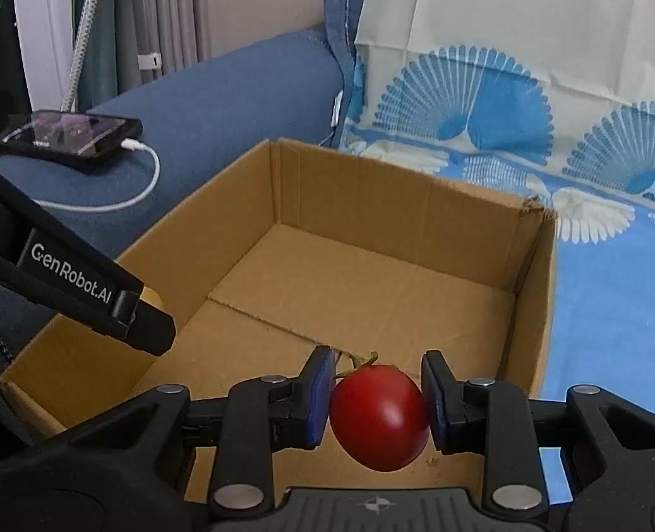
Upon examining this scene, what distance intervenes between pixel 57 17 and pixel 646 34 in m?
1.16

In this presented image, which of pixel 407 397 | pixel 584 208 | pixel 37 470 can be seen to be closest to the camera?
pixel 37 470

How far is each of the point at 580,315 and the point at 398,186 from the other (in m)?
0.24

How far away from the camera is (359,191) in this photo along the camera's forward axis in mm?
446

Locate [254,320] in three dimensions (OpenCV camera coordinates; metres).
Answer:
(-0.065, 0.048, 0.412)

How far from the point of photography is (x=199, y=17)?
38.41 inches

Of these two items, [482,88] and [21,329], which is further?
[482,88]

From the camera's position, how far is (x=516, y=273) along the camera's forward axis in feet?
1.36

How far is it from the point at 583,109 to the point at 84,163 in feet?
2.01

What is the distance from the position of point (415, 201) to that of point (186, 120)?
0.25 m

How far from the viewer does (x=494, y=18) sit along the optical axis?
0.57 meters

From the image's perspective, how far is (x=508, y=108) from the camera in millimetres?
617

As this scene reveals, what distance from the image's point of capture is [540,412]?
8.8cm

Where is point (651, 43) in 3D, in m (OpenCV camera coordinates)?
(0.436, -0.305, 0.483)

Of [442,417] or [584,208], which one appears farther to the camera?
[584,208]

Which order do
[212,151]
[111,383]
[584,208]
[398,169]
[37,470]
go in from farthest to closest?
[584,208]
[212,151]
[398,169]
[111,383]
[37,470]

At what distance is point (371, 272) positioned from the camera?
0.46 meters

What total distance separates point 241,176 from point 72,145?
162 millimetres

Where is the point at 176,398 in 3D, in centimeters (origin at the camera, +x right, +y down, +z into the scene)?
(-3.1, 2.7, 9.1)

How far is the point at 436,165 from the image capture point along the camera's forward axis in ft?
2.23

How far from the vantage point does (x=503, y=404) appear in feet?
0.28

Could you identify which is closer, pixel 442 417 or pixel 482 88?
pixel 442 417

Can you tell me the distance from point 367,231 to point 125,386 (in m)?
0.27
